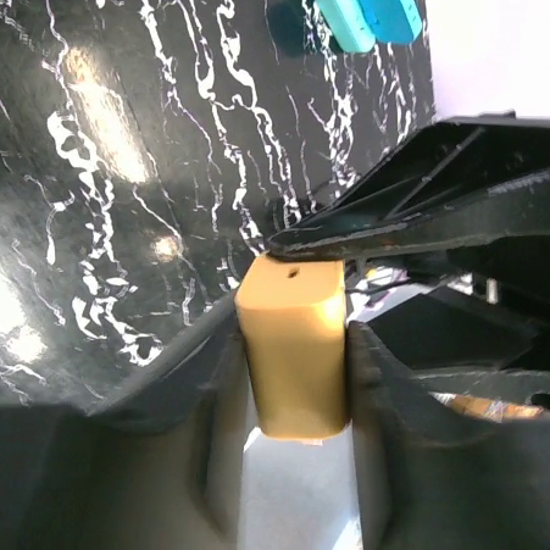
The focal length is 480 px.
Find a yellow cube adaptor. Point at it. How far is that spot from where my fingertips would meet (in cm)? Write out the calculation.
Where the fingertips would meet: at (300, 323), depth ~ 14.9 cm
Yellow cube adaptor: at (289, 303), depth ~ 11.6 cm
Ahead = object depth - fingertip depth = 11.6 - 14.9 = -3.3 cm
Right of the fingertips ~ -0.2 cm
Down from the fingertips ~ -0.9 cm
Distance = sqrt(ahead**2 + right**2 + down**2) = sqrt((-3.3)**2 + (-0.2)**2 + (-0.9)**2) = 3.4 cm
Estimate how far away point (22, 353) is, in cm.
31.5
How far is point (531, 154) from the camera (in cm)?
14.1
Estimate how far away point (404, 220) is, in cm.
13.6
